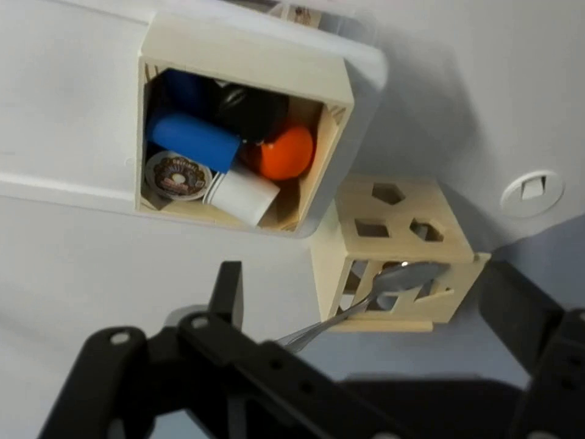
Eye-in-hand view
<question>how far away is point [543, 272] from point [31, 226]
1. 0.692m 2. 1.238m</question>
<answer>1</answer>
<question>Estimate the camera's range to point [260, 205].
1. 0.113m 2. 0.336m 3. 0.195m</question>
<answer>2</answer>
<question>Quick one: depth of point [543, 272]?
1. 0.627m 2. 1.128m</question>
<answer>1</answer>
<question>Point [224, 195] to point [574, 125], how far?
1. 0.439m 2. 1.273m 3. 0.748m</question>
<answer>1</answer>
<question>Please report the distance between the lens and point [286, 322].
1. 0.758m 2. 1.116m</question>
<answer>1</answer>
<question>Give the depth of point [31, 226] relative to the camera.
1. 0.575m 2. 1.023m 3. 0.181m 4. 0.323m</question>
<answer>1</answer>
